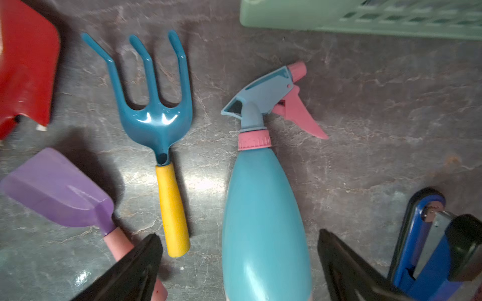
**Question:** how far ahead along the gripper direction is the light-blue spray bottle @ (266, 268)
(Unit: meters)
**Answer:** 0.016 m

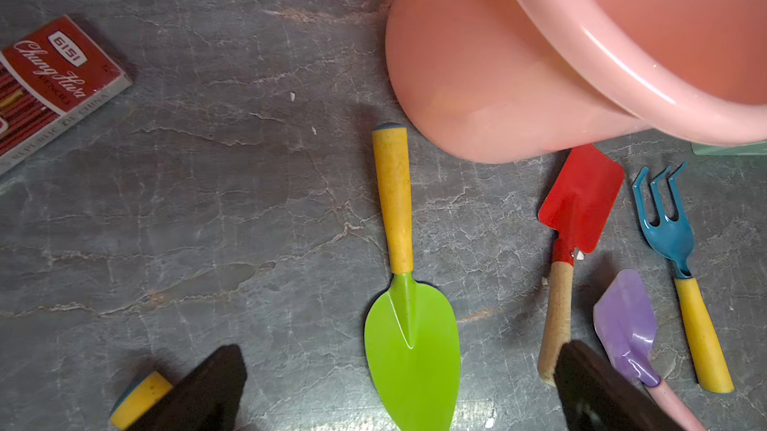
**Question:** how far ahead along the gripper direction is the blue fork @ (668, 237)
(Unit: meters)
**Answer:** 0.220 m

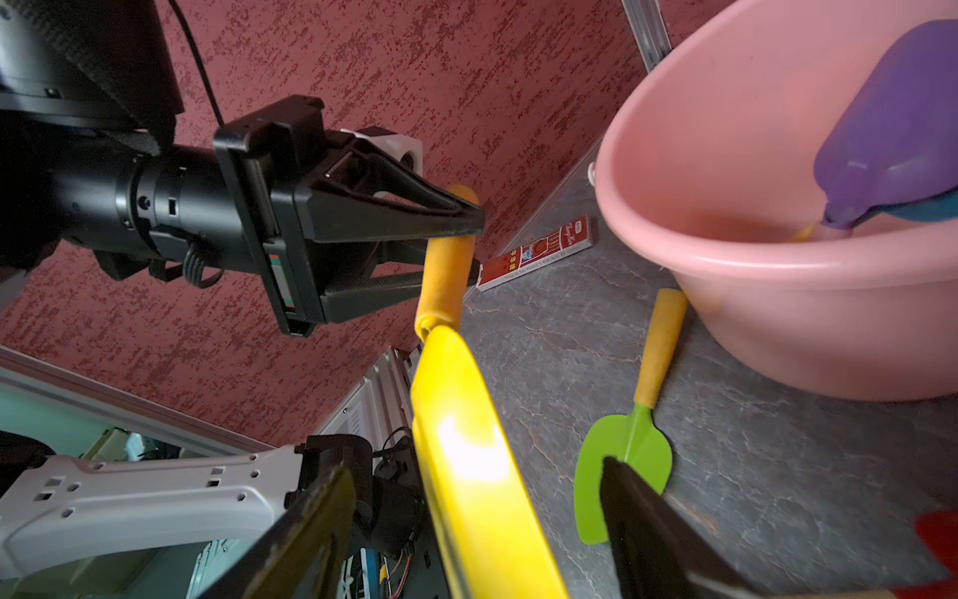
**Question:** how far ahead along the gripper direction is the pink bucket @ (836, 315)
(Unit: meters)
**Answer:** 0.070 m

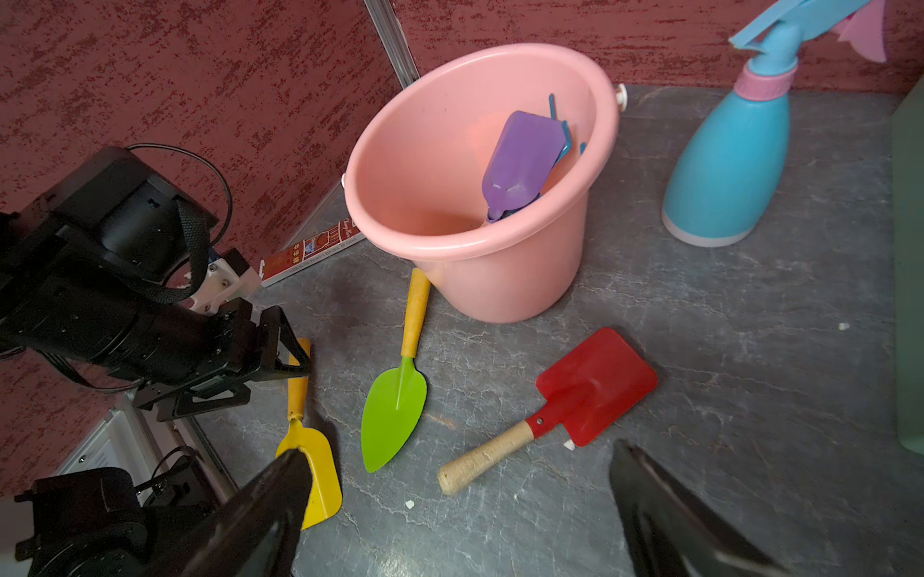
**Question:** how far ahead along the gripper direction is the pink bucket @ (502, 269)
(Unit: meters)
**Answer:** 0.165 m

